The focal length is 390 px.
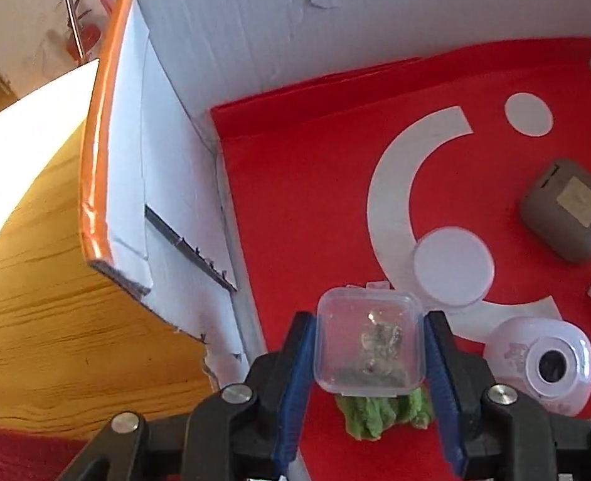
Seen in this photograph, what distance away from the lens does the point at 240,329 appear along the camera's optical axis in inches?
7.01

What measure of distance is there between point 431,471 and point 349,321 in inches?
3.60

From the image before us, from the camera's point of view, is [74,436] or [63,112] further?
[63,112]

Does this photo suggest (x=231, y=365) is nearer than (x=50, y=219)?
Yes

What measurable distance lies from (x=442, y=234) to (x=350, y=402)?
0.087 metres

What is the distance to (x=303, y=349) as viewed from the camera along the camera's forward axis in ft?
0.336

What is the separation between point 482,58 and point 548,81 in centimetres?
5.2

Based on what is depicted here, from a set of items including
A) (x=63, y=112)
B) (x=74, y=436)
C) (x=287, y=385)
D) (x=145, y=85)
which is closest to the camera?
(x=287, y=385)

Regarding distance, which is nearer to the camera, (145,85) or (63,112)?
(145,85)

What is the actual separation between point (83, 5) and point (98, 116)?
1254mm

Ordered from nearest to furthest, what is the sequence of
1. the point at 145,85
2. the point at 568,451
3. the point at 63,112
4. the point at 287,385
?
1. the point at 568,451
2. the point at 287,385
3. the point at 145,85
4. the point at 63,112

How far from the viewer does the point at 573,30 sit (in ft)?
0.590

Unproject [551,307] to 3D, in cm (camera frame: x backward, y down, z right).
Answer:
(-15.6, 3.5, 12.3)

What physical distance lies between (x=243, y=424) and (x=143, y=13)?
5.93 inches

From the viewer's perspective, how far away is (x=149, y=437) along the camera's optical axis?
7.4cm

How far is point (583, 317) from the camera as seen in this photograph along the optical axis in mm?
150

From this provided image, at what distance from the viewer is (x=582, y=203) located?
0.155 metres

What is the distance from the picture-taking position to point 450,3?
164 millimetres

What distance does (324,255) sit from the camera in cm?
18.4

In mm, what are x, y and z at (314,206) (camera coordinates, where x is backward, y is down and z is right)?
(-195, -17, 9)

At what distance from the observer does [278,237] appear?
0.192 metres

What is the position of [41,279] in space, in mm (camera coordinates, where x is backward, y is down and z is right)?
(-224, 28, -178)
